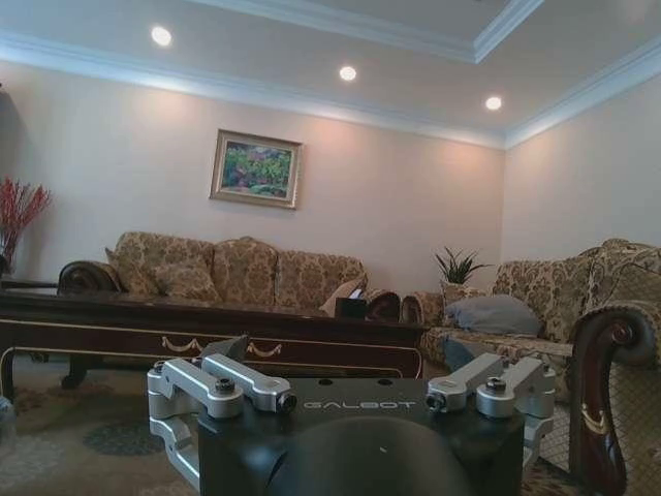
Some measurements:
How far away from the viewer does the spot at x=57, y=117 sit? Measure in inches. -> 129.6 inches
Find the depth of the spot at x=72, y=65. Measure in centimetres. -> 334.5 centimetres
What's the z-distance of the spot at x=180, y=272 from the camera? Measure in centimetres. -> 293.4 centimetres
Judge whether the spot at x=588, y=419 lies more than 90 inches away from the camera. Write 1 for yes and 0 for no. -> 0
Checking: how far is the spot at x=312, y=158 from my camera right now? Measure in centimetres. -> 373.2 centimetres
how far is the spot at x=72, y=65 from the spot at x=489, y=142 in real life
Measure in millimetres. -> 3922 millimetres
